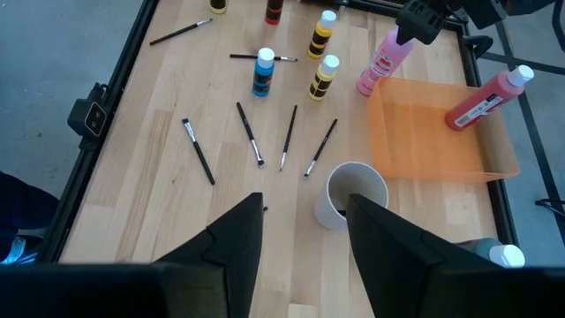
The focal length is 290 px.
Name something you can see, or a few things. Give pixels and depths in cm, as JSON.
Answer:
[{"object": "red bottle", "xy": [485, 99], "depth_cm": 51.5}]

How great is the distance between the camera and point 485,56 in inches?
80.00

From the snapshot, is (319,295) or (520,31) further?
(520,31)

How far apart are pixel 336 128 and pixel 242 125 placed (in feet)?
0.598

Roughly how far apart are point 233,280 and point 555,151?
2428 mm

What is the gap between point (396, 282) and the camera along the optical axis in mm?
71

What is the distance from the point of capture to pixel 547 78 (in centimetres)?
203.3

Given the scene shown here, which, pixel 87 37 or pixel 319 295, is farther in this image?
pixel 87 37

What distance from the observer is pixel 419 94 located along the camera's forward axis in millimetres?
586

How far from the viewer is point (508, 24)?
222.3 cm

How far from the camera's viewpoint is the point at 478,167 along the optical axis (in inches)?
22.76

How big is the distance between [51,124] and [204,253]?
1640 mm

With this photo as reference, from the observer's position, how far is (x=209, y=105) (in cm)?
53.1

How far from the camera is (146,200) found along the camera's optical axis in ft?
1.474

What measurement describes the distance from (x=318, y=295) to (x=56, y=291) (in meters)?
0.455

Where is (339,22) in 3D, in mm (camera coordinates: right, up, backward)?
(137, 317, -673)

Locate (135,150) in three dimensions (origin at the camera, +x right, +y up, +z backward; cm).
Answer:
(-24.3, 1.1, -47.7)

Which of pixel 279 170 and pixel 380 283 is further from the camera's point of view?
pixel 279 170
